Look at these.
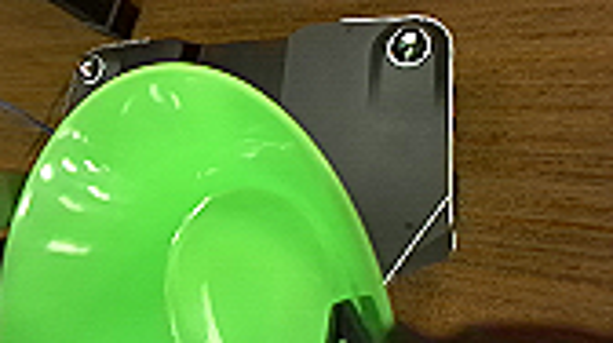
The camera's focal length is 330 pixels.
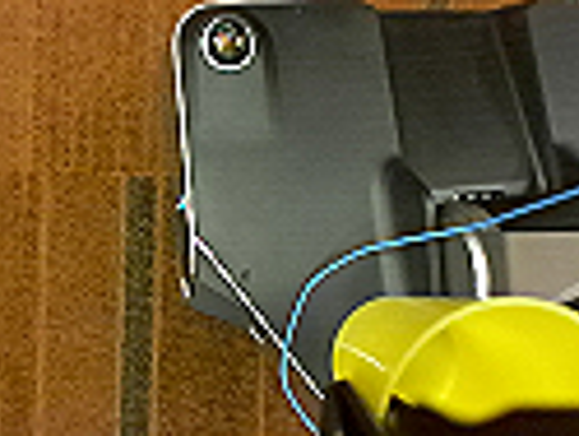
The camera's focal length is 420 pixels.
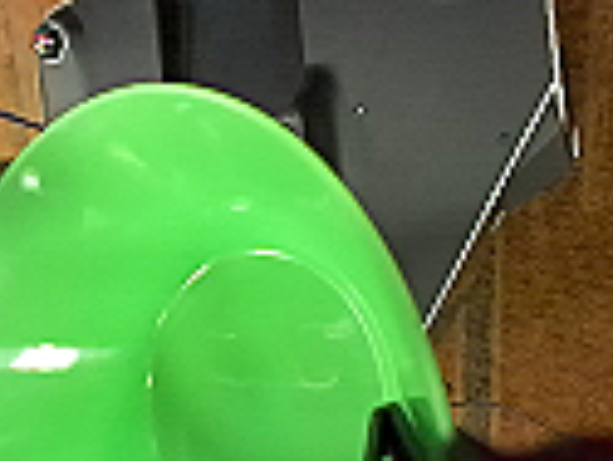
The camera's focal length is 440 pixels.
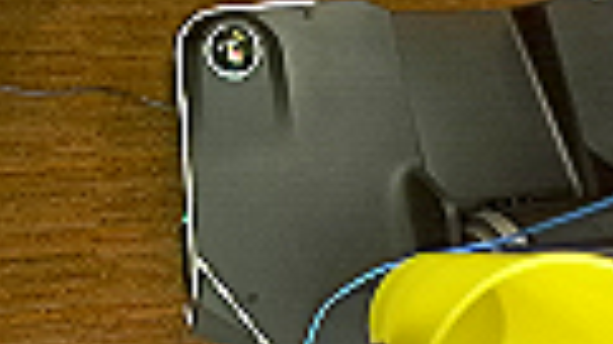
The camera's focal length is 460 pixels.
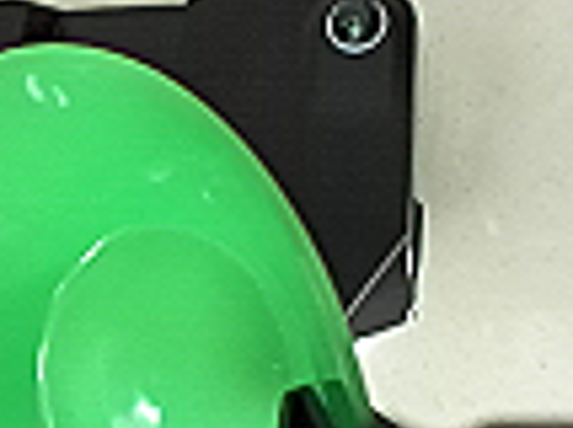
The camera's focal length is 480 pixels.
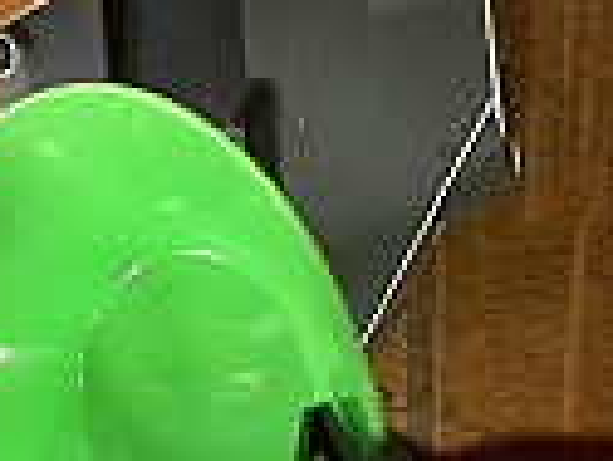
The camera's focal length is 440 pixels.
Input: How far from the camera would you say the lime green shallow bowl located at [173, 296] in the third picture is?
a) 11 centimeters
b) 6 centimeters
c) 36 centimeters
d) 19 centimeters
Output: d
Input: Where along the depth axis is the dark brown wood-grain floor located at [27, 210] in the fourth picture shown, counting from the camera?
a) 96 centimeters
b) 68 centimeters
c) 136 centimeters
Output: b
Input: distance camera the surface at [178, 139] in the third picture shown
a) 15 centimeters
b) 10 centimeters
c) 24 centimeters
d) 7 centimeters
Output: a
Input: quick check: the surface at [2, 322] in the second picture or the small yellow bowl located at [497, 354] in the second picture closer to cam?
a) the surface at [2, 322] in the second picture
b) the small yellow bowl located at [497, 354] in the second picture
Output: b
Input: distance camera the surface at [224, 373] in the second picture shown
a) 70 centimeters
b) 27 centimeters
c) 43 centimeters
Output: a
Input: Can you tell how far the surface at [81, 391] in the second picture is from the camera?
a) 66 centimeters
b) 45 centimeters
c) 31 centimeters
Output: a
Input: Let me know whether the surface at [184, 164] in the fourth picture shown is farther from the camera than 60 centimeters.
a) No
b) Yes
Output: a
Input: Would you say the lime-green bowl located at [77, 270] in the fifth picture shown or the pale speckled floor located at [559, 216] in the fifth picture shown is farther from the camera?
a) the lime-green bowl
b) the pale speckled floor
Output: b
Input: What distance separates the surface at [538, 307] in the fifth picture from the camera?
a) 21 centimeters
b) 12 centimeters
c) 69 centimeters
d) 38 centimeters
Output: c
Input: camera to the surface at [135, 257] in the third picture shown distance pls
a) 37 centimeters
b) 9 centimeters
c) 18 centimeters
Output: c
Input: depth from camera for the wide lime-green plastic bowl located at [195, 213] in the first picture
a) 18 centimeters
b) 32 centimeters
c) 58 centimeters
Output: a
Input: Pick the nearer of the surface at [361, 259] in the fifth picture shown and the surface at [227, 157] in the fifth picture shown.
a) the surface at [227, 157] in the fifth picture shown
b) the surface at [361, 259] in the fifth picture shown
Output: a
